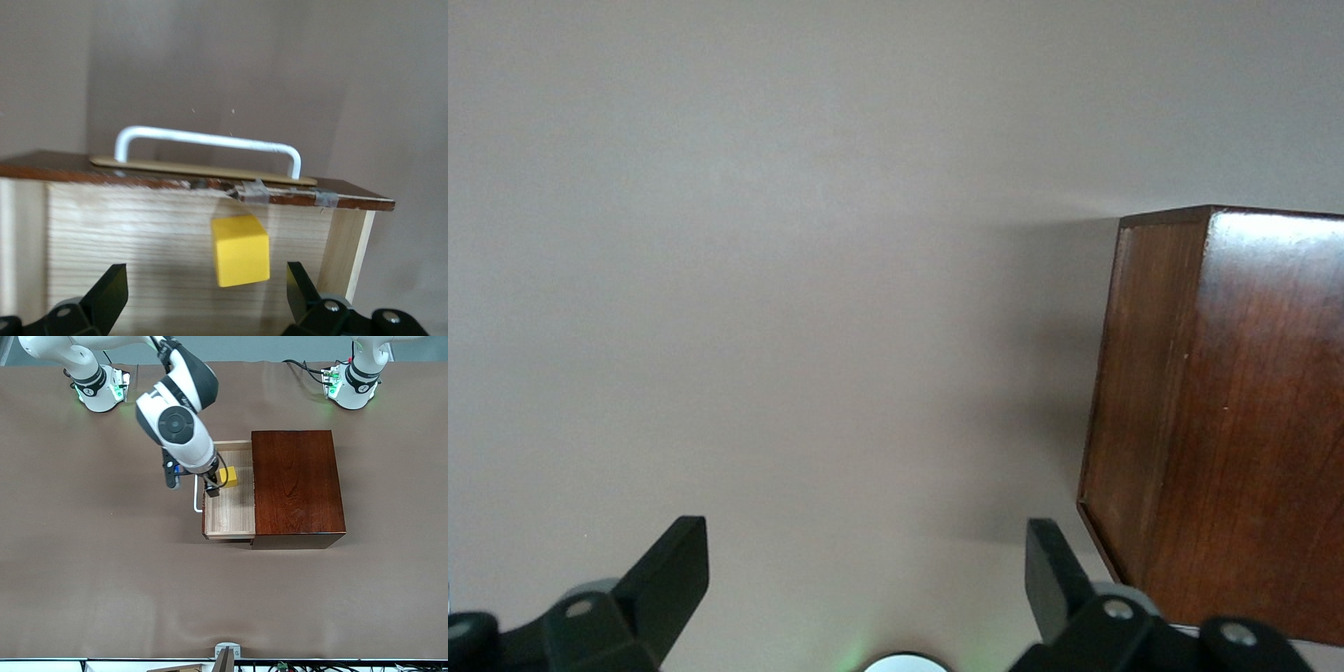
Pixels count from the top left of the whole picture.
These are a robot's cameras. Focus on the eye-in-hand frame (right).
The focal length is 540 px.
Lining my fingers up with the wooden box located at (1211, 419) takes a sideways move of 25.2 centimetres right.
In the gripper's forward direction, the gap from the tips to the wooden box located at (1211, 419) measures 25.4 centimetres.
